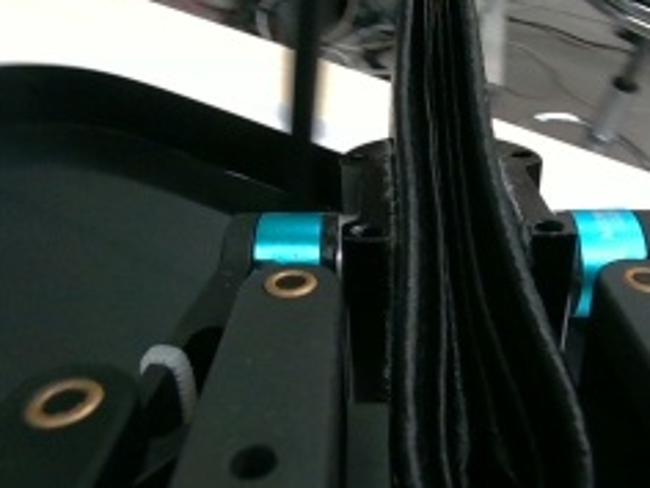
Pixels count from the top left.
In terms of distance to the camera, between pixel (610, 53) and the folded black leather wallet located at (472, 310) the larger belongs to pixel (610, 53).
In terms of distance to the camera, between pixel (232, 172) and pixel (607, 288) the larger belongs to pixel (232, 172).
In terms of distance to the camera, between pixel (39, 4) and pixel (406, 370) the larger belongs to pixel (39, 4).
